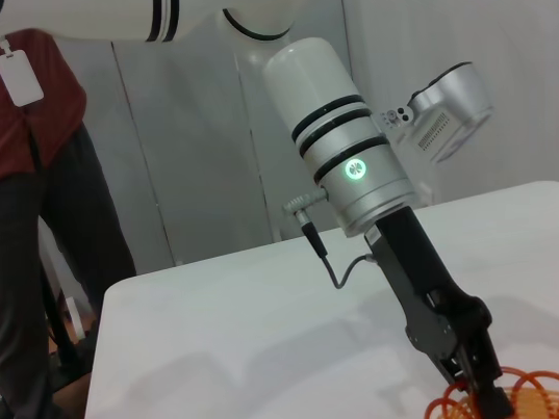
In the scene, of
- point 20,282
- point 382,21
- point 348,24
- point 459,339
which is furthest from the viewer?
point 348,24

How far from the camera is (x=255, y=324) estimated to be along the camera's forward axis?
63.6 cm

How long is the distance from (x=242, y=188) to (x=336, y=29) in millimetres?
603

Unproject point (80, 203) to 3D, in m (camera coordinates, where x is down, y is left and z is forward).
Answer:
(-0.015, 0.469, 1.486)

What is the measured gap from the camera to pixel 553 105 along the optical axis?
2.936 feet

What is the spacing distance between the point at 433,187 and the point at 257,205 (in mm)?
810

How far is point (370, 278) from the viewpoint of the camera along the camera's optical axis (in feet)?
2.26

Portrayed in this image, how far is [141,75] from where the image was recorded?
78.12 inches

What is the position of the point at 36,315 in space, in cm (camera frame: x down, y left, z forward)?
(24.4, 55.8, 145.6)

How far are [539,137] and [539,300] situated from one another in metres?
0.42

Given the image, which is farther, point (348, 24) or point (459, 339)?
point (348, 24)

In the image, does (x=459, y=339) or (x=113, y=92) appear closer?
(x=459, y=339)

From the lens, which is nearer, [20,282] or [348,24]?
[20,282]

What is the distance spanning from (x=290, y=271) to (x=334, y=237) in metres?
0.10

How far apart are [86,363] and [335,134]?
1691mm

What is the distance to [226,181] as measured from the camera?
6.968ft

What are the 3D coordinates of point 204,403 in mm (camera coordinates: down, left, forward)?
(164, 63, 533)

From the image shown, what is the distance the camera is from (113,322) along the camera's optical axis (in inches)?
26.85

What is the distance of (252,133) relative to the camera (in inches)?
81.91

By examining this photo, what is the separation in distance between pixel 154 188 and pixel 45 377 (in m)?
0.77

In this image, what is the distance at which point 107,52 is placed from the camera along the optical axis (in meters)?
1.95

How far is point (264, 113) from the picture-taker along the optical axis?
206.3cm

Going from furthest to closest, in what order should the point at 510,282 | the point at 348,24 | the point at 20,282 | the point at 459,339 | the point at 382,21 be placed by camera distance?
1. the point at 348,24
2. the point at 382,21
3. the point at 20,282
4. the point at 510,282
5. the point at 459,339
